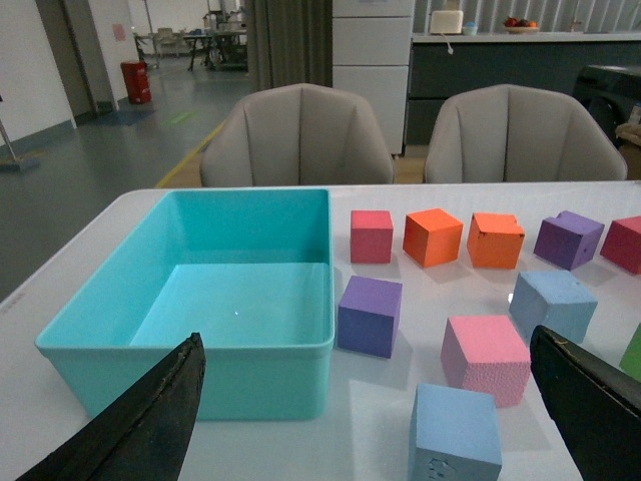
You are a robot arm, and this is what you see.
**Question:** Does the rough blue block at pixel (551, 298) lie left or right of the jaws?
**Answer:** Right.

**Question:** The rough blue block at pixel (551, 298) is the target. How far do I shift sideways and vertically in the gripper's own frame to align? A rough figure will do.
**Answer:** Aligning the claw with the rough blue block at pixel (551, 298) in the gripper's frame takes 23 centimetres right and 19 centimetres down.

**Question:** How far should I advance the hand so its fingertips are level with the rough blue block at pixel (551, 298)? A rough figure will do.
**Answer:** The rough blue block at pixel (551, 298) is 26 centimetres ahead.

